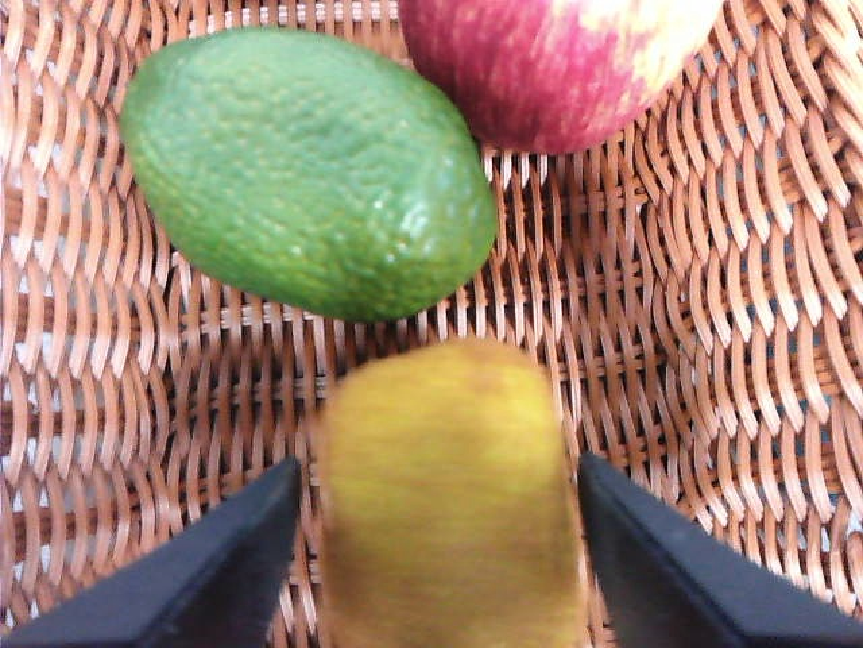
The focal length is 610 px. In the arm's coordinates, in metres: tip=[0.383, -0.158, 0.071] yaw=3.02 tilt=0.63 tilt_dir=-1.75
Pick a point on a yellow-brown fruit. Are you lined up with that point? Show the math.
Yellow-brown fruit: at (445, 493)
Going straight down, the gripper lands at: (446, 472)
Gap right in the picture ≈ -0.001 m
Gap up in the picture ≈ -0.004 m
Picture right, in the arm's axes = (cos(yaw), sin(yaw)) = (cos(3.02), sin(3.02)) = (-0.993, 0.121)
Picture up, in the arm's axes = (-sin(yaw), cos(yaw)) = (-0.121, -0.993)
Move = gap right × picture right + gap up × picture up = -0.001 × (-0.993, 0.121) + (-0.004) × (-0.121, -0.993) = (0.001, 0.004) m
Goal = tip + move = (0.383, -0.158) + (0.001, 0.004) = (0.384, -0.154) m
Length of the move = √(0.001² + 0.004²) = 0.004 m
Lined up (within 0.02 m)? 0.004 < 0.02, so yes
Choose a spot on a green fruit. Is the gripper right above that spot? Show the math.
Green fruit: at (304, 168)
Going straight down, the gripper lands at: (446, 472)
Gap right in the picture ≈ -0.027 m
Gap up in the picture ≈ 0.056 m
Picture right, in the arm's axes = (cos(yaw), sin(yaw)) = (cos(3.02), sin(3.02)) = (-0.993, 0.121)
Picture up, in the arm's axes = (-sin(yaw), cos(yaw)) = (-0.121, -0.993)
Move = gap right × picture right + gap up × picture up = -0.027 × (-0.993, 0.121) + 0.056 × (-0.121, -0.993) = (0.020, -0.059) m
Goal = tip + move = (0.383, -0.158) + (0.020, -0.059) = (0.403, -0.217) m
Length of the move = √(0.020² + (-0.059)²) = 0.062 m
Lined up (within 0.02 m)? 0.062 ≥ 0.02, so no
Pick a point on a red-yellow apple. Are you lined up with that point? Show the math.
Red-yellow apple: at (553, 61)
Going straight down, the gripper lands at: (446, 472)
Gap right in the picture ≈ 0.020 m
Gap up in the picture ≈ 0.077 m
Picture right, in the arm's axes = (cos(yaw), sin(yaw)) = (cos(3.02), sin(3.02)) = (-0.993, 0.121)
Picture up, in the arm's axes = (-sin(yaw), cos(yaw)) = (-0.121, -0.993)
Move = gap right × picture right + gap up × picture up = 0.020 × (-0.993, 0.121) + 0.077 × (-0.121, -0.993) = (-0.029, -0.074) m
Goal = tip + move = (0.383, -0.158) + (-0.029, -0.074) = (0.354, -0.232) m
Length of the move = √((-0.029)² + (-0.074)²) = 0.079 m
Lined up (within 0.02 m)? 0.079 ≥ 0.02, so no
